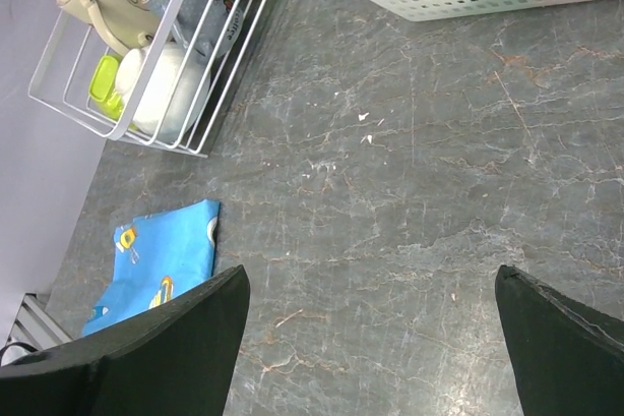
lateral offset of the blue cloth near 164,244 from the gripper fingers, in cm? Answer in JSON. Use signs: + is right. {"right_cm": -23.9}
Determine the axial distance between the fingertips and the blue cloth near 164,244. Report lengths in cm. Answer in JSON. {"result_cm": 21.6}
